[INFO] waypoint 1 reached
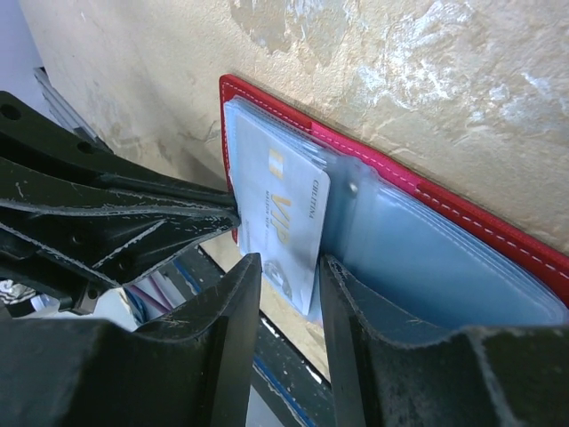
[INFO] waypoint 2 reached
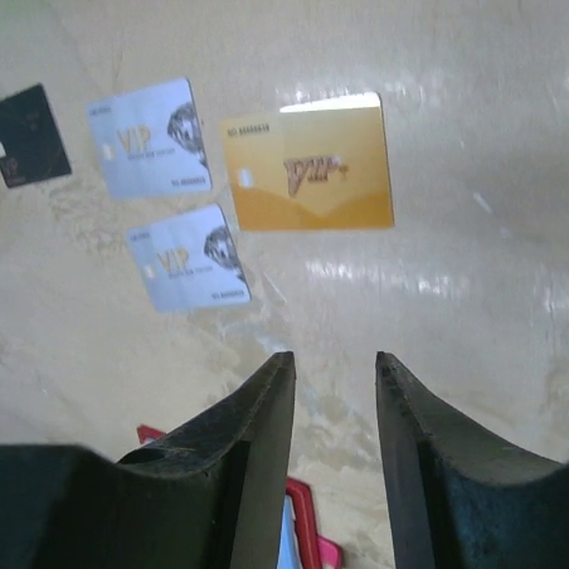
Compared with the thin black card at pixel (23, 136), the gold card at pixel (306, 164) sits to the right in the photo.
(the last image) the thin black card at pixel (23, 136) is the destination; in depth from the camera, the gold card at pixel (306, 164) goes farther
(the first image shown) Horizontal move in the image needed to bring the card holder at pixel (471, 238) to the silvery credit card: left.
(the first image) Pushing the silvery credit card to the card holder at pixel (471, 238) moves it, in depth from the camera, closer
